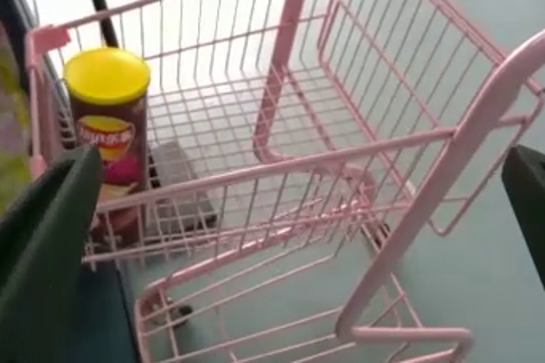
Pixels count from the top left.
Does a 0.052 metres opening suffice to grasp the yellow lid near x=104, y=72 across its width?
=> no
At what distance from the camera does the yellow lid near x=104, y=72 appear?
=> 418 millimetres
